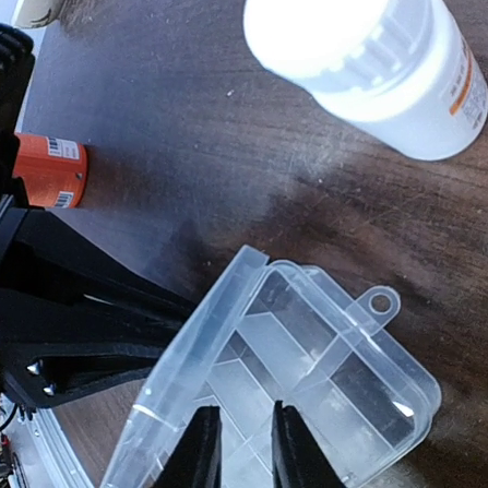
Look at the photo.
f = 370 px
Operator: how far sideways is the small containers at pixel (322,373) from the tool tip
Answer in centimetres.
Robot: right by 2.3 centimetres
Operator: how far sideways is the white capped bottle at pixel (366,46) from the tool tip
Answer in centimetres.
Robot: right by 1.5 centimetres
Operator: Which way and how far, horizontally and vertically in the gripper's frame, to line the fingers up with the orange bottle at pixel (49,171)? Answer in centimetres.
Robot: left by 13.7 centimetres, then up by 2.5 centimetres
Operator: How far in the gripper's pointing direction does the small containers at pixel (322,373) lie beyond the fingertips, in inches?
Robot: approximately 0.6 inches
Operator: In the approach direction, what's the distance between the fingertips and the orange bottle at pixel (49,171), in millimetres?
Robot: approximately 170 millimetres
